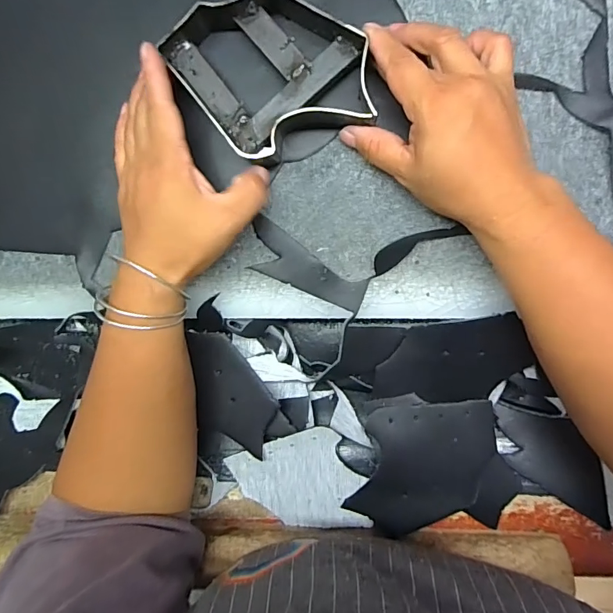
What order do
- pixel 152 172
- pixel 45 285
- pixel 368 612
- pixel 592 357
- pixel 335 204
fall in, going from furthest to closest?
pixel 45 285 → pixel 335 204 → pixel 152 172 → pixel 592 357 → pixel 368 612

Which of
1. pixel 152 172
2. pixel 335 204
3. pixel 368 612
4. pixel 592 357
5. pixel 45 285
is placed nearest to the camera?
pixel 368 612

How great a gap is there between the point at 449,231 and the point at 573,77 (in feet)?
0.432

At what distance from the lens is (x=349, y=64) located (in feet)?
0.963

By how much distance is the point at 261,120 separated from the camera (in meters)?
0.303

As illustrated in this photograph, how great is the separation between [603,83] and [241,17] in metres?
0.251

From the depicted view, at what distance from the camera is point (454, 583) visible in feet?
0.782

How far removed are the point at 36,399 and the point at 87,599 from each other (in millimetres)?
234

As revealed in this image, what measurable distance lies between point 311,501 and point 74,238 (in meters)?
0.296

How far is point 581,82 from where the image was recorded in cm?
29.4

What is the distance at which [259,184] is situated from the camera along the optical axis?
0.294 metres

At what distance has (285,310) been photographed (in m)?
0.337

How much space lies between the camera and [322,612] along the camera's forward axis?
197 mm

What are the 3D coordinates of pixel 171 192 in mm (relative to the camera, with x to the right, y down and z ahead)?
(-89, -75, 280)

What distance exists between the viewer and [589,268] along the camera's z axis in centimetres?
25.2

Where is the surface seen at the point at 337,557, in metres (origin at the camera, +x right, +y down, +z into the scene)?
(0.017, 0.140, 0.239)

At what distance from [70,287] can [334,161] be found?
237 millimetres

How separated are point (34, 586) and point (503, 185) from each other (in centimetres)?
36.4

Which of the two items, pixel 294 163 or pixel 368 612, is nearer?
pixel 368 612

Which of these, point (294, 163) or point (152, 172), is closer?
point (152, 172)

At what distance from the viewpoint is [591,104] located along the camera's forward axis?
291mm

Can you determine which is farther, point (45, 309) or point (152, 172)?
point (45, 309)

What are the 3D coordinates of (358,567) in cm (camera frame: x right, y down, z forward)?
(2.8, 14.0, 22.9)
